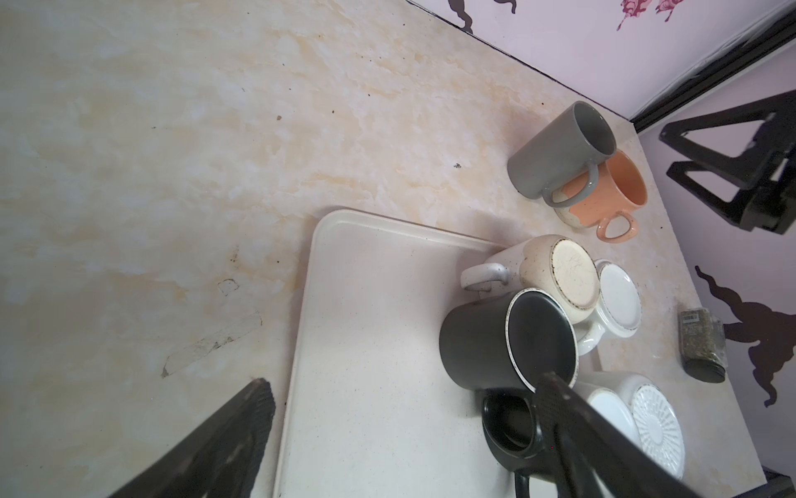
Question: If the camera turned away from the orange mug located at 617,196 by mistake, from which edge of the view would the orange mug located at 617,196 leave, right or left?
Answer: right

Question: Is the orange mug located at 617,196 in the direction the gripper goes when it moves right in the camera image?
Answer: yes

